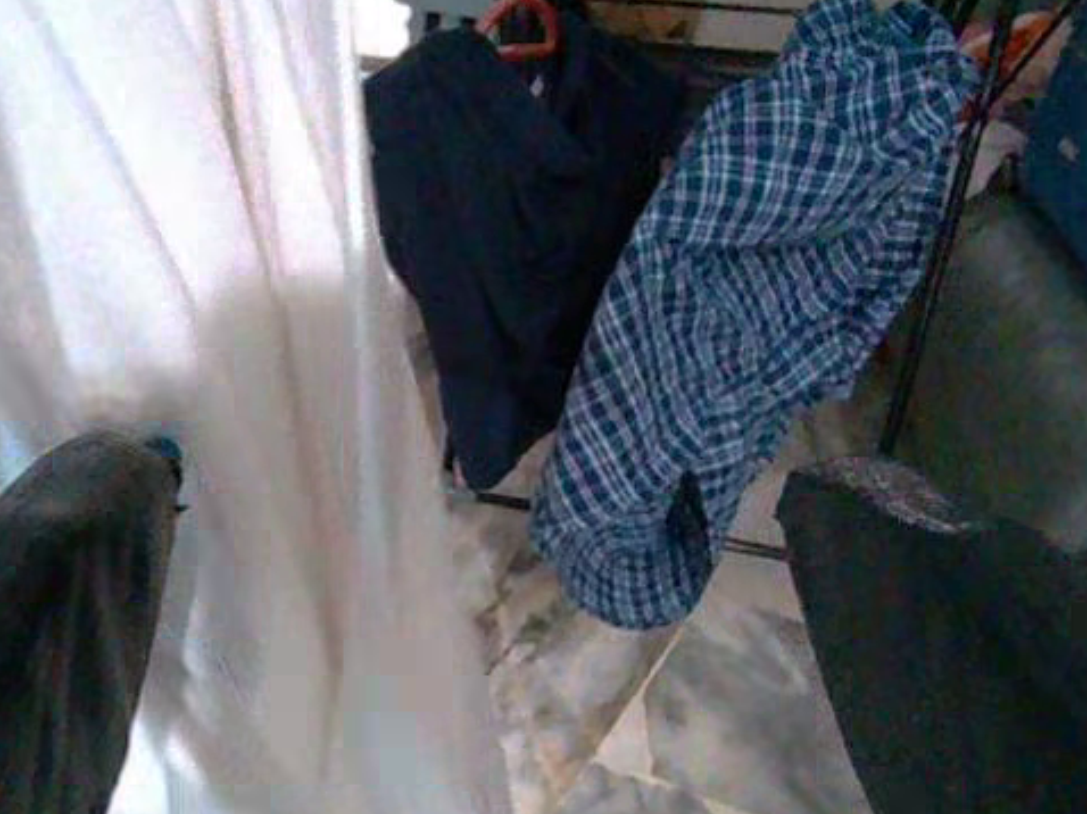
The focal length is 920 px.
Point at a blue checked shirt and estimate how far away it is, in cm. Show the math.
Pixel: (772, 262)
Edges: (566, 588), (927, 10)
Size in pixels = sqrt((927 - 566)**2 + (588 - 10)**2) = 681 px
Physical size ~ 42.5 cm
Distance = focal length * physical size / size in pixels = 920 * 42.5 / 681 = 57.4 cm
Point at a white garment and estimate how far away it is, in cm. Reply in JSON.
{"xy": [80, 121], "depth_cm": 9.1}
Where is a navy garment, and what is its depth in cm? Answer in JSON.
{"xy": [515, 194], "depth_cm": 58.5}
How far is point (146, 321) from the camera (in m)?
0.098
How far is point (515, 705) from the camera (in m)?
0.955
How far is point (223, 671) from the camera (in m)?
0.115
